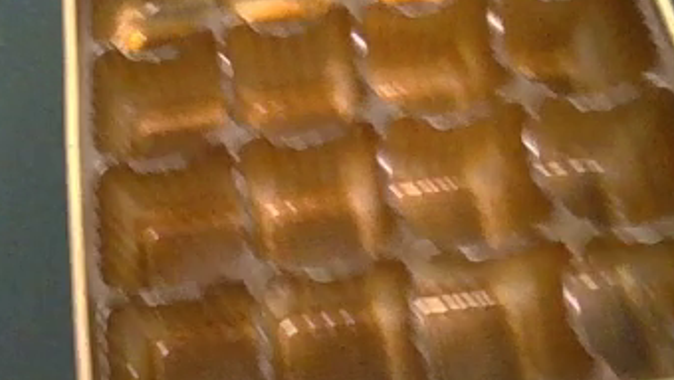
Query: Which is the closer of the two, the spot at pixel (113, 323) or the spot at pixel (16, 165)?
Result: The spot at pixel (113, 323) is nearer the lens.
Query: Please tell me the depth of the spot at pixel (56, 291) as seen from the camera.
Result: Estimated at 28.8 cm.
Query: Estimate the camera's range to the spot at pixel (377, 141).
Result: The depth is 25.9 cm.
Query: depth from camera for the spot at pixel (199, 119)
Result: Around 28.3 cm.
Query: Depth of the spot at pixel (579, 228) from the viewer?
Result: Maybe 24.0 cm.
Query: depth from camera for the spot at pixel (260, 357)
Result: 25.0 cm or so.
